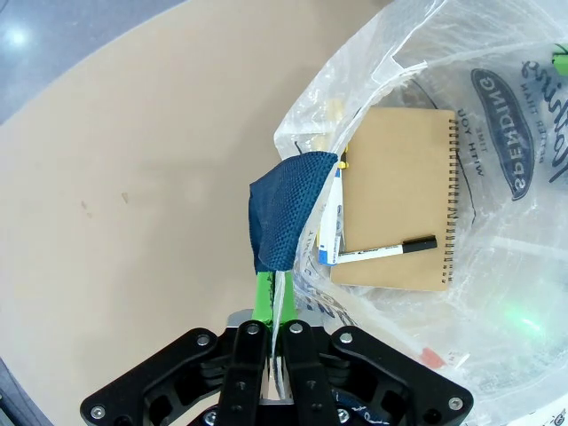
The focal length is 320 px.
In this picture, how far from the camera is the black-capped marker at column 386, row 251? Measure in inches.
9.1 in, roughly.
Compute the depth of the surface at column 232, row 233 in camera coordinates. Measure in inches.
14.6 in.
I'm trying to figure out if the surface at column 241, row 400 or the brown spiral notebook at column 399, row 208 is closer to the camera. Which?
The surface at column 241, row 400 is the nearer one.
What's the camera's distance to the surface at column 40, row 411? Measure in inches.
Around 13.6 in.
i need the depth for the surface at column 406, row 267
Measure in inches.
9.3 in, roughly.
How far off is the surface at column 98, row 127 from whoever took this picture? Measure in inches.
About 13.0 in.
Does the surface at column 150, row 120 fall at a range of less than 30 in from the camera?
yes
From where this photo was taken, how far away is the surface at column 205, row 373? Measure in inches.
I'd say 4.1 in.
